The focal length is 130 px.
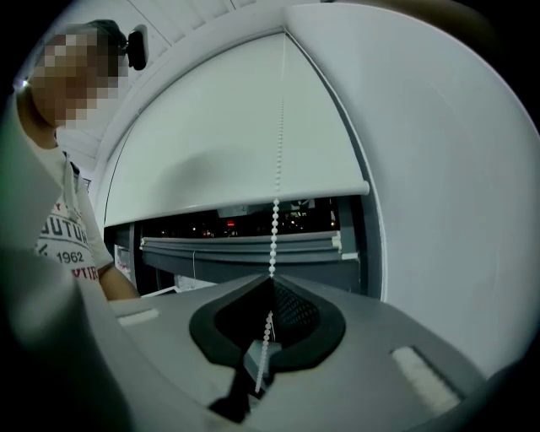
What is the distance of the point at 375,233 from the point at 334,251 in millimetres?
87

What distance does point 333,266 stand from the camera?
247 millimetres

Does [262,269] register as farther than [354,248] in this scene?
Yes

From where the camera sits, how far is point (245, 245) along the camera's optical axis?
30.1 centimetres

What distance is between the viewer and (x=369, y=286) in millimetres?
186

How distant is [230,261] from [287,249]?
0.475ft

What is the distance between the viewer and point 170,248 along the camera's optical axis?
14.40 inches

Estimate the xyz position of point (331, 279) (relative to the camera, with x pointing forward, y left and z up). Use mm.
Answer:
(244, -127, -144)

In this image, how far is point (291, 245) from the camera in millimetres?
271

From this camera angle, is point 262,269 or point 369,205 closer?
point 369,205

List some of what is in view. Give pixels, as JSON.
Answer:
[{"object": "bead chain", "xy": [276, 202]}]

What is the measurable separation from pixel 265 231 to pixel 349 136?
0.981ft

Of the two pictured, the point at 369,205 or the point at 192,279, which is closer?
the point at 369,205

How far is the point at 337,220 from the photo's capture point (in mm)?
261

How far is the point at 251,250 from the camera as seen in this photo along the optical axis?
11.53 inches

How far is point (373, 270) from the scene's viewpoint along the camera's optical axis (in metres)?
0.188

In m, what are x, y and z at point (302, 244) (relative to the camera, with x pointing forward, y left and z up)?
(0.266, -0.064, -0.066)

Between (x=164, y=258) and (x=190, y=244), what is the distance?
0.560 feet
